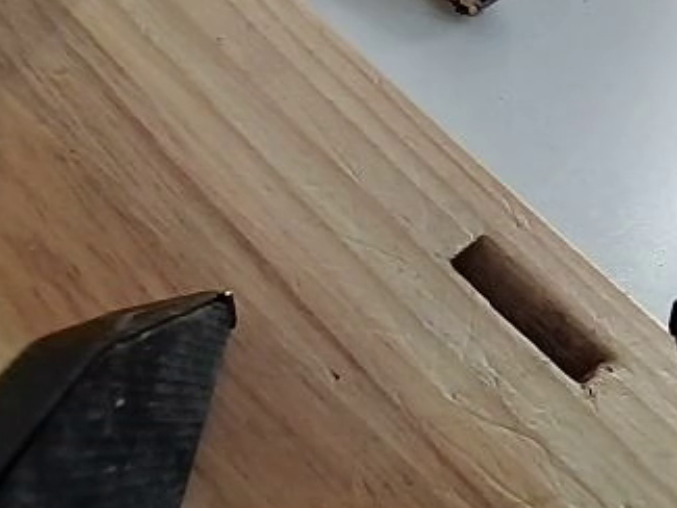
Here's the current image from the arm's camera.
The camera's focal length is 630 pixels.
> Which is at less depth: pixel <221, 171> or pixel <134, 481>?
[A] pixel <134, 481>
[B] pixel <221, 171>
A
> distance pixel <509, 492> and pixel <86, 305>
[A] 2.7 inches
[B] 1.8 inches
A
> How far back from the lens is pixel <82, 250>?
[A] 3.9 inches
[B] 2.2 inches
A
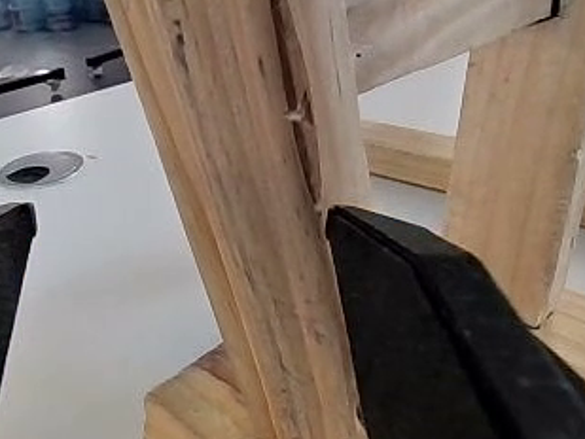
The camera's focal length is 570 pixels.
> Which is at less depth: pixel <531, 21> or pixel <284, 258>?
[A] pixel <531, 21>
[B] pixel <284, 258>
B
> distance pixel <567, 108> and pixel <356, 70>
[A] 3.6 inches
[B] 6.1 inches
A
> How far back from the lens is pixel <222, 44>?
[A] 2.2 inches
[B] 3.8 inches
[C] 0.7 inches
[D] 1.3 inches
B
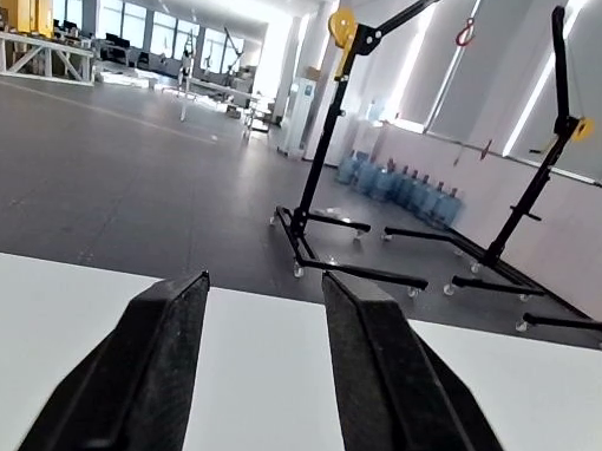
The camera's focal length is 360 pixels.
> Which is at less depth: pixel <135, 340> or pixel <37, 270>?
[A] pixel <37, 270>
[B] pixel <135, 340>
B
> distance pixel <432, 367> and pixel <14, 316>
[A] 6.9 inches
[B] 12.1 inches
B
> How far back from the lens is pixel <432, 367>?
[A] 2.4 inches
[B] 4.8 inches
[C] 9.6 inches
A
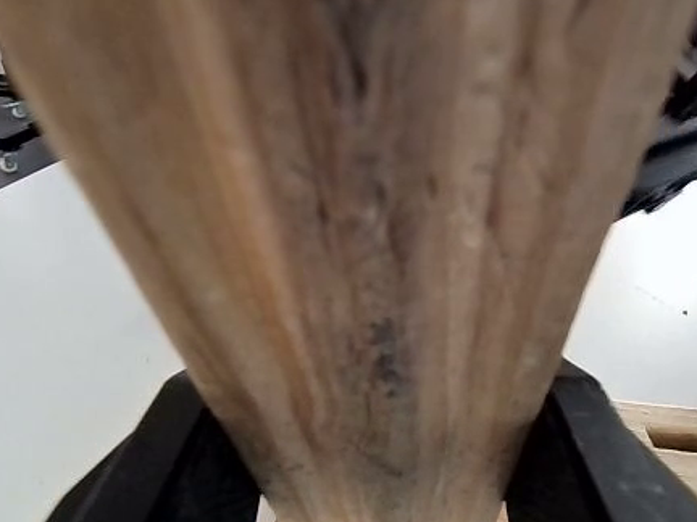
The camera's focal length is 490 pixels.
> Which is at less depth: pixel <45, 400> or pixel <454, 376>?
[A] pixel <454, 376>
[B] pixel <45, 400>
A
> distance pixel <265, 311> and pixel <576, 223>
[A] 0.3 inches
[B] 1.3 inches
[C] 0.2 inches
[D] 0.7 inches
B
> How far back from the lens is pixel <260, 123>?
[A] 1.0 inches
[B] 1.6 inches
B
